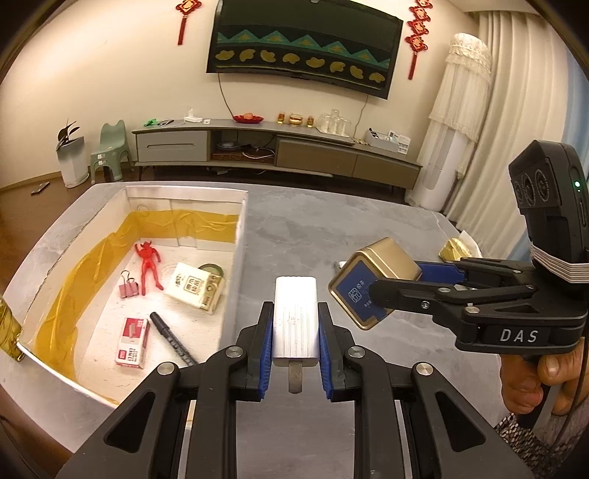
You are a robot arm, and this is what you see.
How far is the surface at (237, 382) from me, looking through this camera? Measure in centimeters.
Roughly 6.7 centimeters.
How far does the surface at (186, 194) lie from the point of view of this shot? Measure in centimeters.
It's 31.0 centimeters away.
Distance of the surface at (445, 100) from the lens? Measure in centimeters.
That's 118.5 centimeters.
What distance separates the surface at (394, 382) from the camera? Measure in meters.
0.064 meters from the camera.
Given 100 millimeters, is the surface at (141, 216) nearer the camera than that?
nope
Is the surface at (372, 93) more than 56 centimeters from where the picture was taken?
yep
